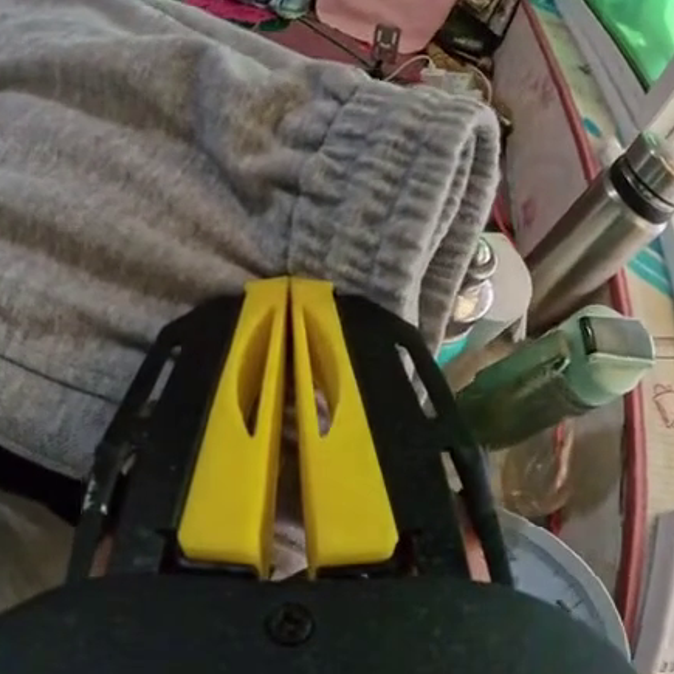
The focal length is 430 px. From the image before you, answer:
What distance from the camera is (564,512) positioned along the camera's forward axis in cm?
40.8

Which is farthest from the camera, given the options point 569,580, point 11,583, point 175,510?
point 11,583

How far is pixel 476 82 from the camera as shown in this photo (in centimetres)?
84.2

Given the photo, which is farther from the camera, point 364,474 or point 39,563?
point 39,563

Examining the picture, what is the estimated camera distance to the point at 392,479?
7.3cm

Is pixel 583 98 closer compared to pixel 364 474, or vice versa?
pixel 364 474

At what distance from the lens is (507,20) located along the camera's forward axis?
3.256 ft

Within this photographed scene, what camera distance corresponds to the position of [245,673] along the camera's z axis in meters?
0.043

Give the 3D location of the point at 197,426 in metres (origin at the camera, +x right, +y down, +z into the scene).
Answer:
(-0.026, 0.017, 0.077)

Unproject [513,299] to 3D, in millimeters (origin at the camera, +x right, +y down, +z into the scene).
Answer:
(158, -31, 372)

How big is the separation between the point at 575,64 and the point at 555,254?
0.615 m

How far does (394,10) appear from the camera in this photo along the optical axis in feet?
3.321

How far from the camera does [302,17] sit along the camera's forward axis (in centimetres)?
104.5

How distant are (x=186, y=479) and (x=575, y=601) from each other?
0.292m

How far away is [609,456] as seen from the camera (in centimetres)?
37.6

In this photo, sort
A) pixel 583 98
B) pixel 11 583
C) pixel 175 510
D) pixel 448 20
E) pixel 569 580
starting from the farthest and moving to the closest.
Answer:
pixel 448 20 → pixel 583 98 → pixel 11 583 → pixel 569 580 → pixel 175 510

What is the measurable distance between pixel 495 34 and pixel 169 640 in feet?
4.671

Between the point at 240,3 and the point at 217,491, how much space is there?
4.691 ft

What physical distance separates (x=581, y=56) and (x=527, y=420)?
0.909m

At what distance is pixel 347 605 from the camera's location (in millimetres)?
51

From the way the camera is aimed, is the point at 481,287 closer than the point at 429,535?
No

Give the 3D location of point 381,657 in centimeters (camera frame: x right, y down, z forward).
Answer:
(0.7, 4.0, 4.6)

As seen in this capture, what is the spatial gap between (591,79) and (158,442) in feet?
3.320
